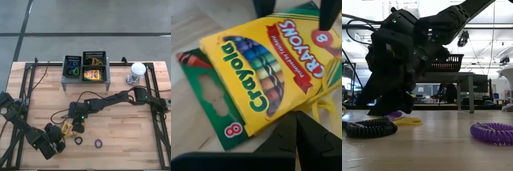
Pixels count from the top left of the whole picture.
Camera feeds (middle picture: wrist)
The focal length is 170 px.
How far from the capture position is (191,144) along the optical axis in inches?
3.69

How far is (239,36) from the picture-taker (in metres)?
0.109

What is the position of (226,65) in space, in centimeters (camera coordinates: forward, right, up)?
(10.2, -1.7, 1.2)

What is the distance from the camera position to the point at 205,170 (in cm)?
3.7

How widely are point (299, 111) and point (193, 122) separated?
0.061 metres

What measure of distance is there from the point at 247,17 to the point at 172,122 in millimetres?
85

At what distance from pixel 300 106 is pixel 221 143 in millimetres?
49

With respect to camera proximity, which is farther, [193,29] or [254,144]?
[193,29]

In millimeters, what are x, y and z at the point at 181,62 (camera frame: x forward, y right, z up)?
(108, -45, 14)

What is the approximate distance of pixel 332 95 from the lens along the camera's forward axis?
0.102 meters

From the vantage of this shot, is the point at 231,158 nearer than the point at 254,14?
Yes

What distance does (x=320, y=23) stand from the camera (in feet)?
0.352

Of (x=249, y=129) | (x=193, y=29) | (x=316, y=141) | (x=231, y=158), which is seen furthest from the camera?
(x=193, y=29)

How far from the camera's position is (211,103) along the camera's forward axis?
0.326 ft

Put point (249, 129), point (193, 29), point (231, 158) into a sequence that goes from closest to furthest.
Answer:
point (231, 158), point (249, 129), point (193, 29)

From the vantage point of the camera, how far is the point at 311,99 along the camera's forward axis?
96 millimetres

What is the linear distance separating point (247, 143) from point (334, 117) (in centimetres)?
5.5

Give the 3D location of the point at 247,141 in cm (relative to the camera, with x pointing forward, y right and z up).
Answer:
(9.6, -0.5, -3.2)

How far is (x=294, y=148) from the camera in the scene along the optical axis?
0.060 meters

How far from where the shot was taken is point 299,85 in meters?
0.098

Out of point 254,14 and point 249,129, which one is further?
point 254,14
